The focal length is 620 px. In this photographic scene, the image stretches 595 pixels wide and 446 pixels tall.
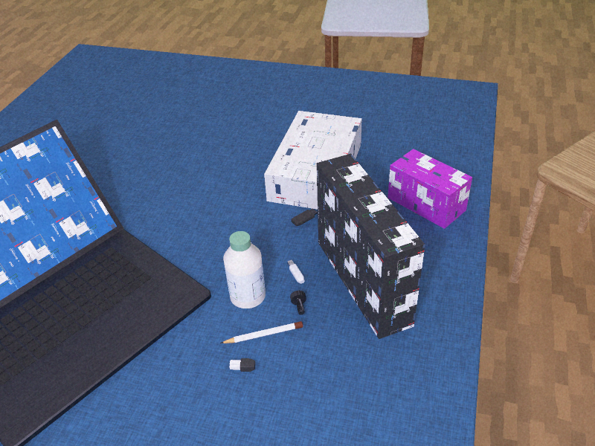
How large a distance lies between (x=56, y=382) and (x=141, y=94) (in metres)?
0.803

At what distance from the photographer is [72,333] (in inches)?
36.05

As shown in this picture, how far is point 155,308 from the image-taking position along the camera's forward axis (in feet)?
3.107

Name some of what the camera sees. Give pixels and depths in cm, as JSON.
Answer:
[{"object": "laptop", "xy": [71, 285], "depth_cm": 98.8}, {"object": "plug", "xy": [303, 217], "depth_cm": 109.6}, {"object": "bottle", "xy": [244, 271], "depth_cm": 90.0}, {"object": "pencil", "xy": [265, 332], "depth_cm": 90.8}]

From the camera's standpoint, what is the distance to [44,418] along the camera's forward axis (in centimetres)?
81.3

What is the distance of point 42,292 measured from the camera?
980mm

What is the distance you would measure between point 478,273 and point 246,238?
382mm

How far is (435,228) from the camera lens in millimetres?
1072

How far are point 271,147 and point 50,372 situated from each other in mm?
622

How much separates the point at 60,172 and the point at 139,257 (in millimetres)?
193

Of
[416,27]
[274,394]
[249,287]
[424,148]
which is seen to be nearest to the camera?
[274,394]

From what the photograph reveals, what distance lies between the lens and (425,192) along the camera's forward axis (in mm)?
1058

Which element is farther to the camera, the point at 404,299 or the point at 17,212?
the point at 17,212

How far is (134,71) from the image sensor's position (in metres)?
1.543

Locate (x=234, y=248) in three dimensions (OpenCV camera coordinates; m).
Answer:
(-0.091, 0.037, 0.889)

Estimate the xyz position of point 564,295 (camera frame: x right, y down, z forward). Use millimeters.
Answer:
(876, 237, 2019)

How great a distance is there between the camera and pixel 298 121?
1224 mm

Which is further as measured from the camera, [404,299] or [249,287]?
[249,287]
